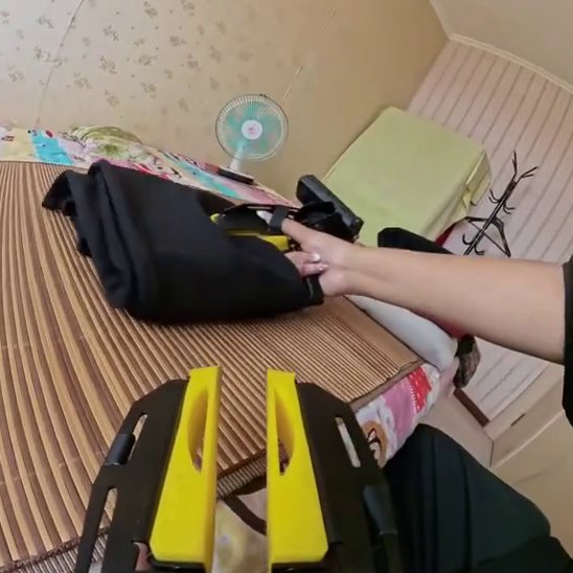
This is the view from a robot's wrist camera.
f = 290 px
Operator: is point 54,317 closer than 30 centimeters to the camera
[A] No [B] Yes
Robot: [B] Yes
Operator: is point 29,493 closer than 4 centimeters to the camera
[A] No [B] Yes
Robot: [A] No
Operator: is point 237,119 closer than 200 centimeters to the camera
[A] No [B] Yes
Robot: [B] Yes
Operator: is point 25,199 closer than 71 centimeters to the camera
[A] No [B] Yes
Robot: [B] Yes
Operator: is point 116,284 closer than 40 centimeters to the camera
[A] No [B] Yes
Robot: [B] Yes
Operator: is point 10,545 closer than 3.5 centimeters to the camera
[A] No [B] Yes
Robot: [A] No
